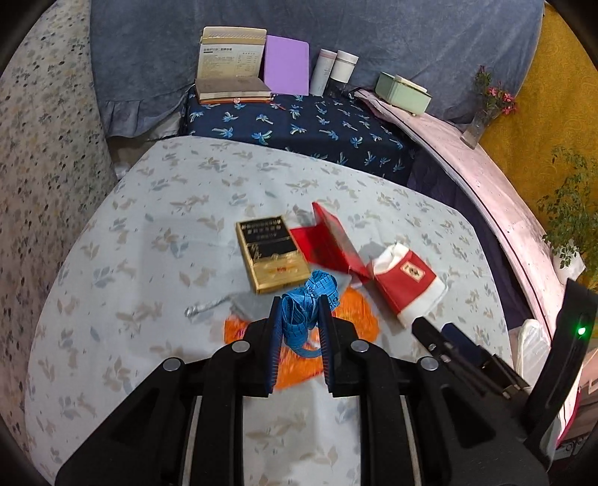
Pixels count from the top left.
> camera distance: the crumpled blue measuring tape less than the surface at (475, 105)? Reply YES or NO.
YES
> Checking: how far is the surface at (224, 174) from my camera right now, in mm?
313 mm
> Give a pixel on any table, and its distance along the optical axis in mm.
(150, 224), 233 mm
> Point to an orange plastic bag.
(359, 314)
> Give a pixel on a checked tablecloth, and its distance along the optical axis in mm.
There isn't a checked tablecloth in this view.
